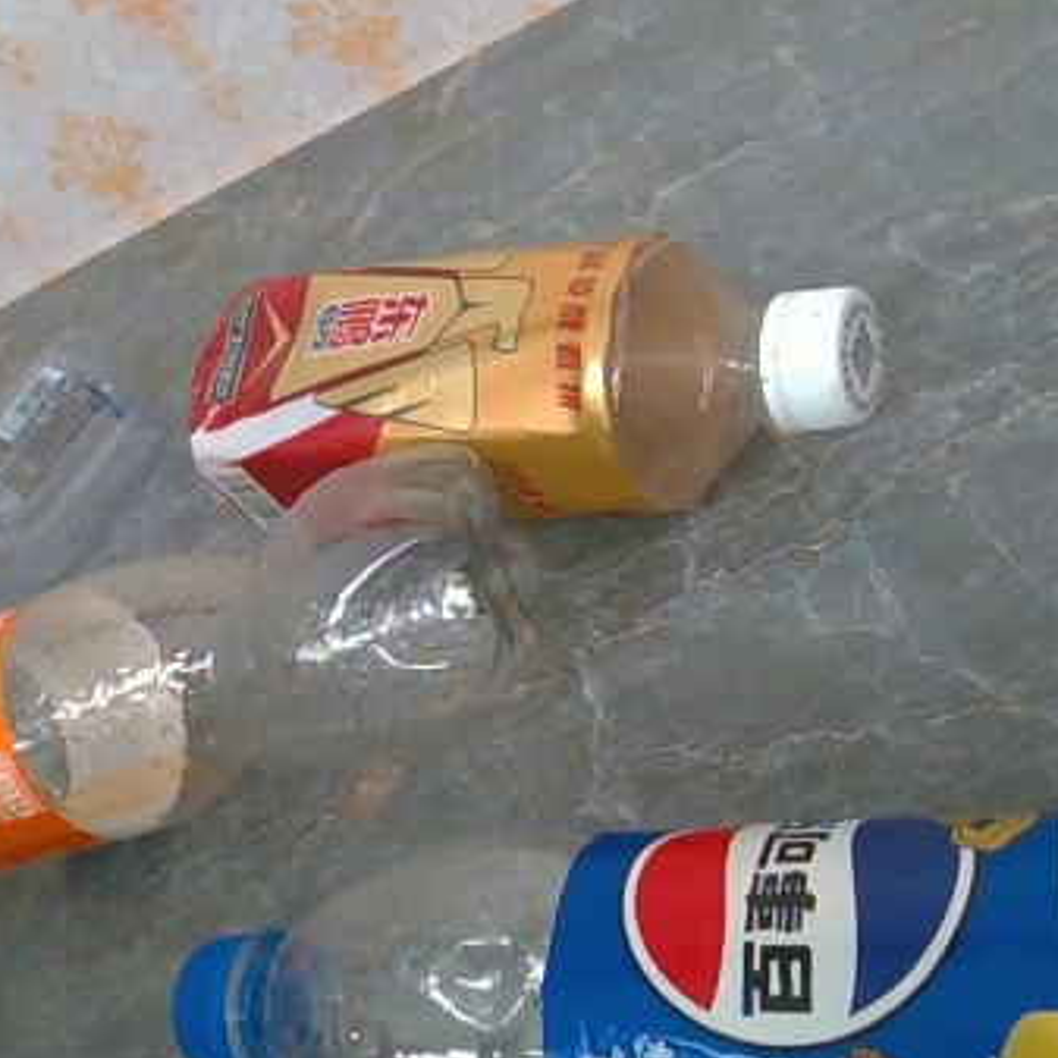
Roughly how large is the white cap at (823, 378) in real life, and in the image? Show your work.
Physical size ≈ 3.0 cm
Edge pixels: (811, 289), (830, 429)
Size in the image = √((830 - 811)² + (429 - 289)²) = 141 px
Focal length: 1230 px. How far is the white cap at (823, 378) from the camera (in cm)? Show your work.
Depth = focal length × physical size / size in the image = 1230 × 3.0 / 141 = 26.2 cm
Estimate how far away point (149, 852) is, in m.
0.347
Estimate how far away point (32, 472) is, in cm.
42.3
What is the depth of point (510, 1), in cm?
49.9
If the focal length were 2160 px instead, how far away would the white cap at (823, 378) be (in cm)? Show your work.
Depth = focal length × physical size / size in the image = 2160 × 3.0 / 141 = 46.0 cm
